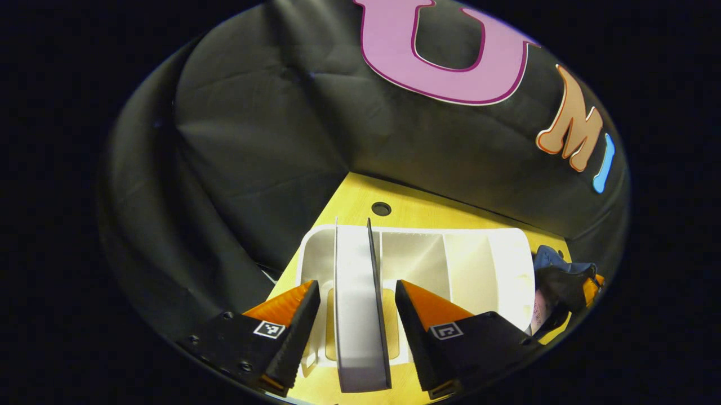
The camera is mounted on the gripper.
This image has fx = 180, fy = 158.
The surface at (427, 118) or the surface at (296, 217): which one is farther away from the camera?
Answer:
the surface at (296, 217)
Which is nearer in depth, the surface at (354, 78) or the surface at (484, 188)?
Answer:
the surface at (354, 78)
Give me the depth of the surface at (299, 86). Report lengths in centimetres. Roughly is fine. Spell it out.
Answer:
twenty-seven centimetres
